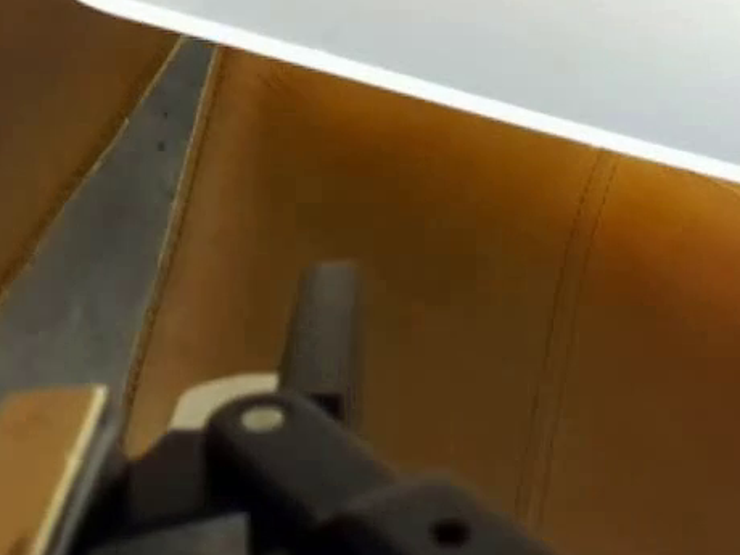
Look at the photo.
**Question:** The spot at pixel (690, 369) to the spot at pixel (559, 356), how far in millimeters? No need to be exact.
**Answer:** 67

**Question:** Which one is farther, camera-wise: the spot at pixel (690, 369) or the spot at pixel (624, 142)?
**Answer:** spot at pixel (690, 369)

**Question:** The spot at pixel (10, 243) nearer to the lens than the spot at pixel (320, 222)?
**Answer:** yes

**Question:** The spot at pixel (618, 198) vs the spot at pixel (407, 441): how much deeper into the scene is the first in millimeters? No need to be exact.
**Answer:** 90

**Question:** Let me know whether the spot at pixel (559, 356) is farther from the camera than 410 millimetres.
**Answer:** yes

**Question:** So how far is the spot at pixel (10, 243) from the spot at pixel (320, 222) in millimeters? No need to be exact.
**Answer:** 132

